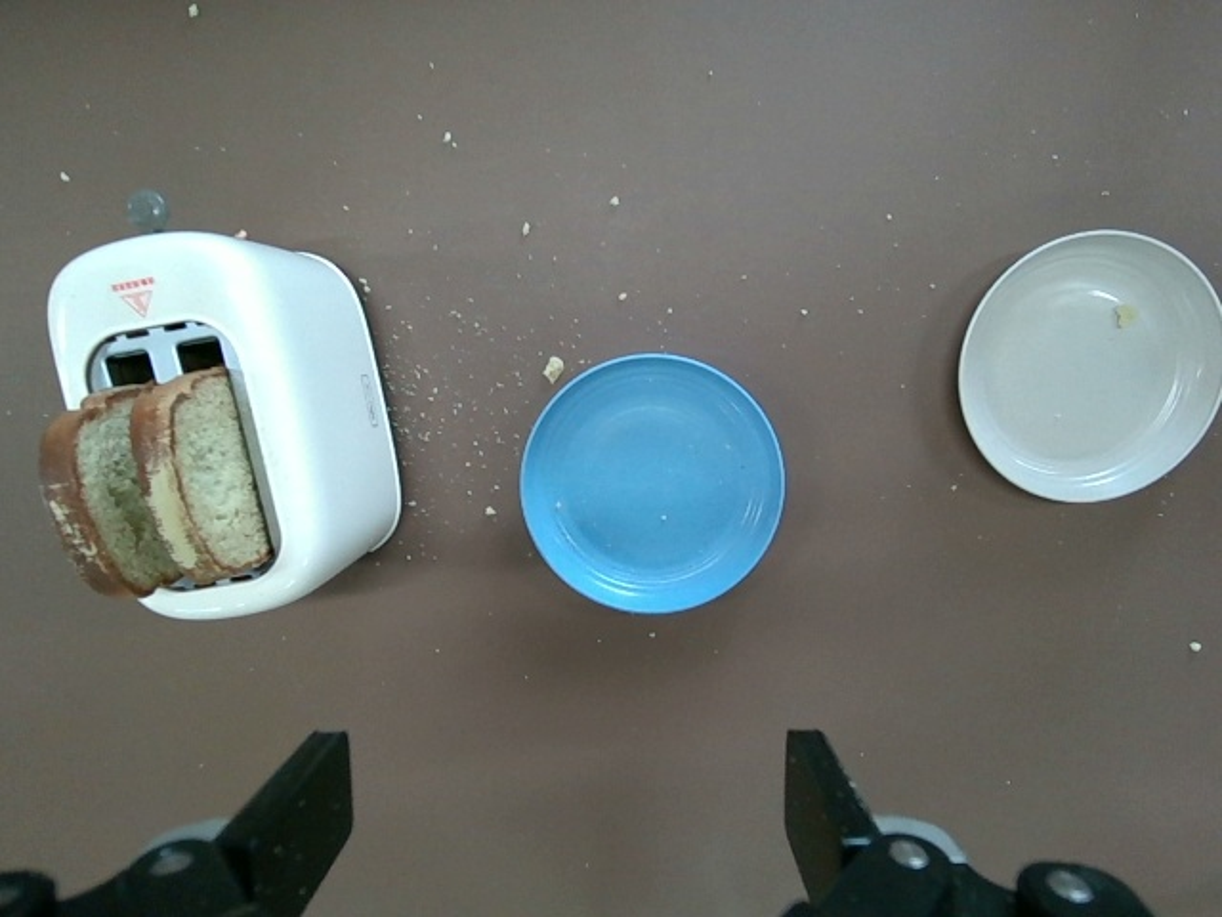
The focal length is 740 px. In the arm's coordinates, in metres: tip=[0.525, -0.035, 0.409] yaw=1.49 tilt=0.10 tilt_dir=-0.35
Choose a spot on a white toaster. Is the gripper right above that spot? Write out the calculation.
White toaster: pixel (163, 306)
Spot straight below the gripper: (618, 448)
Gap right in the picture ≈ -0.244 m
Gap up in the picture ≈ 0.108 m
Picture right, in the arm's axes = (cos(yaw), sin(yaw)) = (cos(1.49), sin(1.49)) = (0.081, 0.997)
Picture up, in the arm's axes = (-sin(yaw), cos(yaw)) = (-0.997, 0.081)
Move = gap right * picture right + gap up * picture up = -0.244 * (0.081, 0.997) + 0.108 * (-0.997, 0.081) = (-0.127, -0.235) m
Goal = tip + move = (0.525, -0.035) + (-0.127, -0.235) = (0.398, -0.270) m
Distance to move = sqrt((-0.127)^2 + (-0.235)^2) = 0.267 m
Lined up (within 0.02 m)? 0.267 >= 0.02, so no
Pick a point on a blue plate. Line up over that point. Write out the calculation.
Blue plate: pixel (652, 463)
Spot straight below the gripper: (618, 448)
Gap right in the picture ≈ 0.026 m
Gap up in the picture ≈ -0.012 m
Picture right, in the arm's axes = (cos(yaw), sin(yaw)) = (cos(1.49), sin(1.49)) = (0.081, 0.997)
Picture up, in the arm's axes = (-sin(yaw), cos(yaw)) = (-0.997, 0.081)
Move = gap right * picture right + gap up * picture up = 0.026 * (0.081, 0.997) + (-0.012) * (-0.997, 0.081) = (0.014, 0.025) m
Goal = tip + move = (0.525, -0.035) + (0.014, 0.025) = (0.539, -0.010) m
Distance to move = sqrt(0.014^2 + 0.025^2) = 0.029 m
Lined up already (within 0.02 m)? 0.029 >= 0.02, so no
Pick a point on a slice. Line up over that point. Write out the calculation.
Slice: pixel (193, 459)
Spot straight below the gripper: (618, 448)
Gap right in the picture ≈ -0.206 m
Gap up in the picture ≈ 0.030 m
Picture right, in the arm's axes = (cos(yaw), sin(yaw)) = (cos(1.49), sin(1.49)) = (0.081, 0.997)
Picture up, in the arm's axes = (-sin(yaw), cos(yaw)) = (-0.997, 0.081)
Move = gap right * picture right + gap up * picture up = -0.206 * (0.081, 0.997) + 0.030 * (-0.997, 0.081) = (-0.047, -0.203) m
Goal = tip + move = (0.525, -0.035) + (-0.047, -0.203) = (0.478, -0.238) m
Distance to move = sqrt((-0.047)^2 + (-0.203)^2) = 0.208 m
Lined up already (within 0.02 m)? 0.208 >= 0.02, so no
